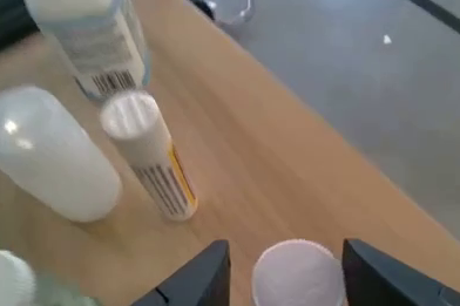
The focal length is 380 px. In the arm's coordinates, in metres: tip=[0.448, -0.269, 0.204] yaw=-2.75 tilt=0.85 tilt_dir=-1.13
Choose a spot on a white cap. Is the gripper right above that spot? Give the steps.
White cap: pixel (297, 285)
Spot straight below the gripper: (292, 253)
Error right in the image: about 0.000 m
Error up in the image: about -0.010 m
Image right, in the arm's axes = (cos(yaw), sin(yaw)) = (cos(-2.75), sin(-2.75)) = (-0.924, -0.382)
Image up, in the arm's axes = (-sin(yaw), cos(yaw)) = (0.382, -0.924)
Move = error right * image right + error up * image up = 0.000 * (-0.924, -0.382) + (-0.010) * (0.382, -0.924) = (-0.004, 0.009) m
Target = tip + move = (0.448, -0.269) + (-0.004, 0.009) = (0.444, -0.260) m
Length of the move = sqrt((-0.004)^2 + 0.009^2) = 0.010 m
Lined up (within 0.02 m)? 0.010 < 0.02, so yes
